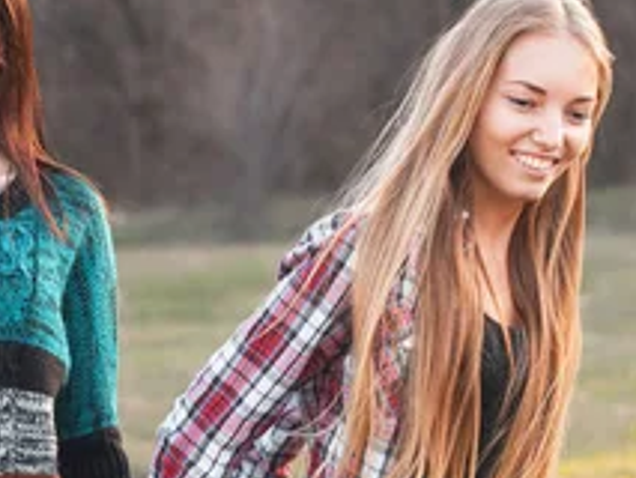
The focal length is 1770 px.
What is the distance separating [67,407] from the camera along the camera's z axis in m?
3.07

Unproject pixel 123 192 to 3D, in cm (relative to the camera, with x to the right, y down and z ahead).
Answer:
(-495, -118, 4507)

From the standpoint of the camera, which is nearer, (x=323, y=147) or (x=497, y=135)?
(x=497, y=135)

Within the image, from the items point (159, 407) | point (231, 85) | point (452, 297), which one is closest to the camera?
point (452, 297)

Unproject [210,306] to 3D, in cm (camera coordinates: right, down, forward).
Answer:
(-147, 92, 2408)

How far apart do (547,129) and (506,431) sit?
510mm

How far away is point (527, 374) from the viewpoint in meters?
2.99

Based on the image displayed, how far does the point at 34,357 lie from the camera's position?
2.92 meters

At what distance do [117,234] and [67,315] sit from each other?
37188 mm

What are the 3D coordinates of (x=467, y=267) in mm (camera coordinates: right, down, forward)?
(248, 48, 2949)

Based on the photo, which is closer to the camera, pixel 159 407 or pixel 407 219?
pixel 407 219

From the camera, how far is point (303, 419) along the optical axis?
10.0 ft

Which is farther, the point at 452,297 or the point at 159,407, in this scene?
the point at 159,407

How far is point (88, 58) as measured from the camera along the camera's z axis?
155 feet

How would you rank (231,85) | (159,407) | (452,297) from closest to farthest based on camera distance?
(452,297) < (159,407) < (231,85)

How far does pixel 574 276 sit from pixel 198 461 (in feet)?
2.55

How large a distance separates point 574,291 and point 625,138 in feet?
129

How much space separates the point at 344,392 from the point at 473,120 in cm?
51

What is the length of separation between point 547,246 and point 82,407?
87cm

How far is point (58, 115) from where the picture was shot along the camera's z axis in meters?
46.1

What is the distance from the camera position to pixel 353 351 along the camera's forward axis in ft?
9.63

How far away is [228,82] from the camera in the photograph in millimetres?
40233

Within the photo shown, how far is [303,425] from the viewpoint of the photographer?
9.99 feet
